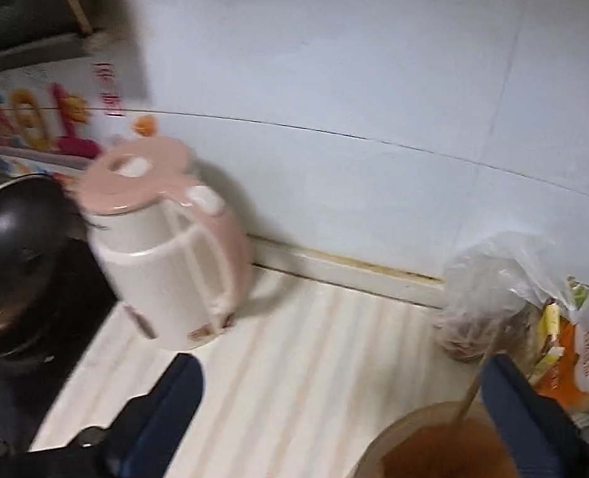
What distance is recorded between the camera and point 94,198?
0.33m

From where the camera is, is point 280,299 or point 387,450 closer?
point 387,450

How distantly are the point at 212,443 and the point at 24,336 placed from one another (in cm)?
28.7

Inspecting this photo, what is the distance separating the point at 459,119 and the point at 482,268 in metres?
0.18

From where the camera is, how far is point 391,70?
315mm

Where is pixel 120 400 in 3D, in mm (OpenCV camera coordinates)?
(-224, 199, 417)

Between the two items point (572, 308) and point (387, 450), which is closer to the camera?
point (387, 450)

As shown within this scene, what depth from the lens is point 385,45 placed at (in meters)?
0.30

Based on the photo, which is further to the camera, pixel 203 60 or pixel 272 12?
pixel 203 60

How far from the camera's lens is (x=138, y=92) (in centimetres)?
43.5

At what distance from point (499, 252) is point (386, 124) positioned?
0.601 ft

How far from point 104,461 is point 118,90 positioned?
0.49 meters

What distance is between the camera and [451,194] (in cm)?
38.3

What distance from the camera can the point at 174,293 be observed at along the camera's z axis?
401 mm

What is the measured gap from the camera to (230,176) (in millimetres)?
484

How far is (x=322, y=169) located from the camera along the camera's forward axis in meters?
0.42

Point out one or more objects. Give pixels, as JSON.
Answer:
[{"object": "chopstick", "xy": [468, 392]}]

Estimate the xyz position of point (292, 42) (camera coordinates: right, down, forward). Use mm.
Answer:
(-6, -186, 330)
